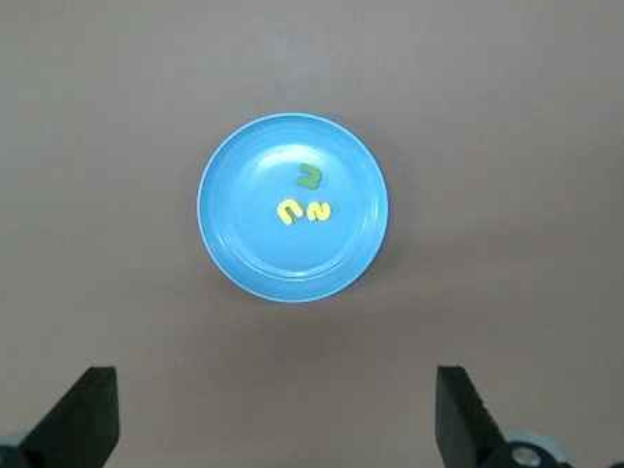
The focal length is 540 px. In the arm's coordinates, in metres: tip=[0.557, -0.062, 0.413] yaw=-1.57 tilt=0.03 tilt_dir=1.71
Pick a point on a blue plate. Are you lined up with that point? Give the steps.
Blue plate: at (291, 199)
Where the gripper would land: (317, 195)
Gap right in the image: about -0.028 m
Gap up in the image: about -0.003 m
Image right, in the arm's axes = (cos(yaw), sin(yaw)) = (cos(-1.57), sin(-1.57)) = (0.001, -1.000)
Image up, in the arm's axes = (-sin(yaw), cos(yaw)) = (1.000, 0.001)
Move = gap right * image right + gap up * image up = -0.028 * (0.001, -1.000) + (-0.003) * (1.000, 0.001) = (-0.003, 0.028) m
Goal = tip + move = (0.557, -0.062) + (-0.003, 0.028) = (0.554, -0.034) m
Length of the move = sqrt((-0.003)^2 + 0.028^2) = 0.028 m
Lined up (within 0.02 m)? 0.028 >= 0.02, so no
